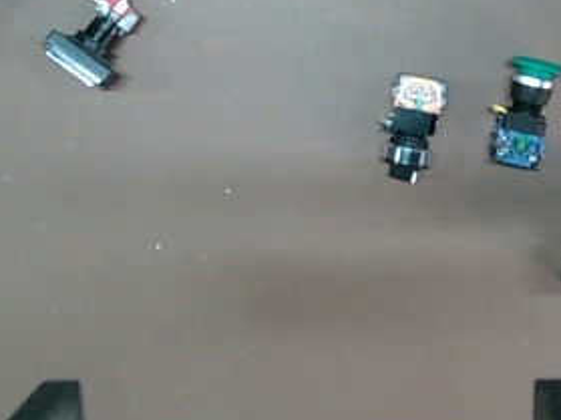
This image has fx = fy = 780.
The depth of the spot at pixel 226,210 is 58.9 centimetres.
The spot at pixel 95,292 is at a depth of 60.9 centimetres.
From the lens, the spot at pixel 260,338 is about 60.9 centimetres away.
Seen from the camera, the spot at pixel 53,228 lies at a depth of 60.0 centimetres.
Relative to the camera, the spot at pixel 370,318 sits at a depth of 60.1 centimetres.
In this image, the depth of the spot at pixel 505,354 is roughly 60.1 centimetres.
By my estimate, the spot at pixel 427,159 is 55.2 centimetres from the camera.
The segment joining the spot at pixel 95,292 and the spot at pixel 370,318 has a length of 20.8 centimetres.
